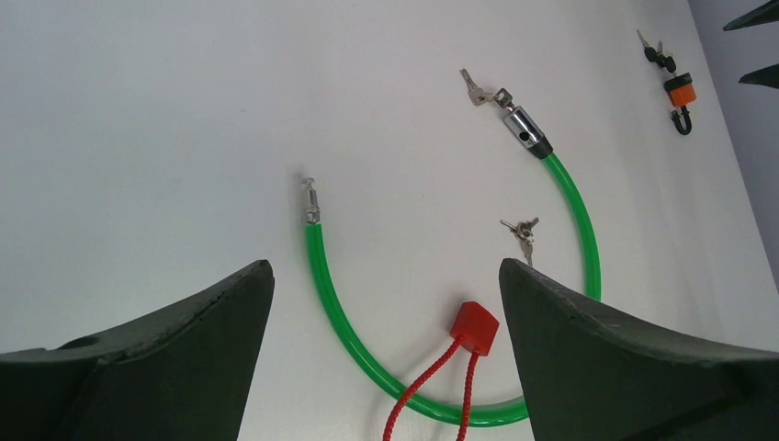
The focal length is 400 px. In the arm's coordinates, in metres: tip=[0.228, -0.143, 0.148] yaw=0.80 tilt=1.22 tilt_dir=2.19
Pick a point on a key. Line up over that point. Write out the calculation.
Key: pixel (479, 96)
Spot straight below the gripper: (296, 300)
Error right in the picture ≈ 0.166 m
Error up in the picture ≈ 0.205 m
Picture right, in the arm's axes = (cos(yaw), sin(yaw)) = (cos(0.80), sin(0.80)) = (0.697, 0.717)
Picture up, in the arm's axes = (-sin(yaw), cos(yaw)) = (-0.717, 0.697)
Move = error right * picture right + error up * picture up = 0.166 * (0.697, 0.717) + 0.205 * (-0.717, 0.697) = (-0.031, 0.262) m
New position = tip + move = (0.228, -0.143) + (-0.031, 0.262) = (0.197, 0.119) m
Distance to move = sqrt((-0.031)^2 + 0.262^2) = 0.264 m
Lined up to begin with (within 0.02 m)? 0.264 >= 0.02, so no
